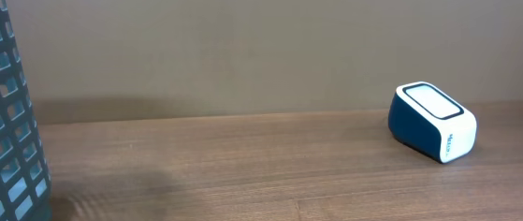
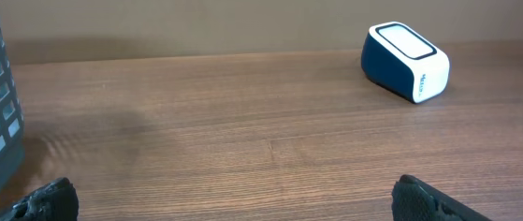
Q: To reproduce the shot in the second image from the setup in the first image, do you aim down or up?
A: down
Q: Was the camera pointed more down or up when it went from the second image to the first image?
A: up
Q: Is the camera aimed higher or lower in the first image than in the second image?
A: higher
